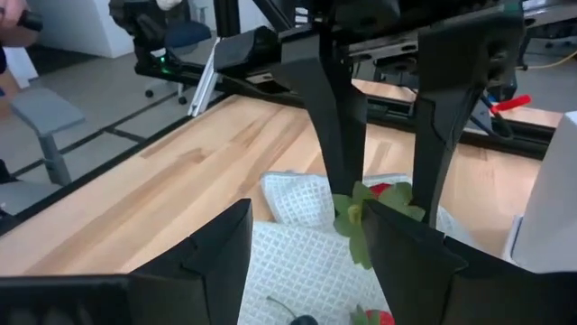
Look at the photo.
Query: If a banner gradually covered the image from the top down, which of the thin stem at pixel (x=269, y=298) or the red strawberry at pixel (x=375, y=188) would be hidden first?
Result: The red strawberry
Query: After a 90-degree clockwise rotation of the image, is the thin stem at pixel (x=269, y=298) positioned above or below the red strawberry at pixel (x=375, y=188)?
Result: Above
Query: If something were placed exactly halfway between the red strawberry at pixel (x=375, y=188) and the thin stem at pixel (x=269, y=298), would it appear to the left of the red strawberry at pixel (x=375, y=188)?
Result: Yes
